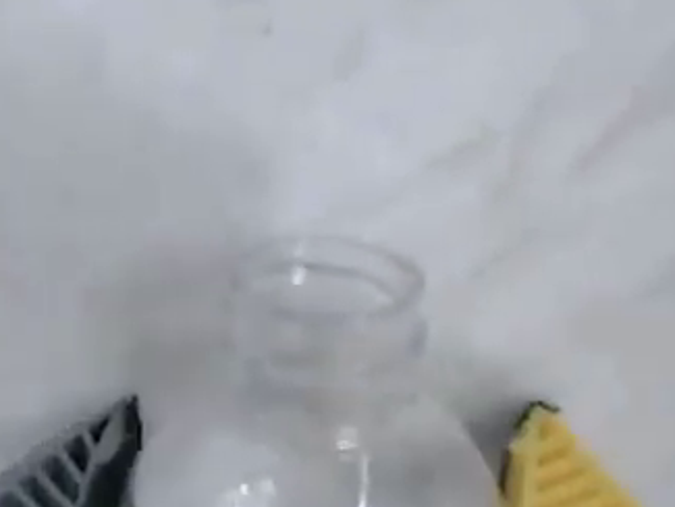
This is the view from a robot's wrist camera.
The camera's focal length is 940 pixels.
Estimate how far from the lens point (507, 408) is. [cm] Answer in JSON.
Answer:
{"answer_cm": 12.7}
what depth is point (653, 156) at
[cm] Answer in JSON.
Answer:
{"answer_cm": 11.5}
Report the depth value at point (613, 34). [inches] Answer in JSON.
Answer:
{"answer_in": 4.3}
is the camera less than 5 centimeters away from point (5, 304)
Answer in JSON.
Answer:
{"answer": false}
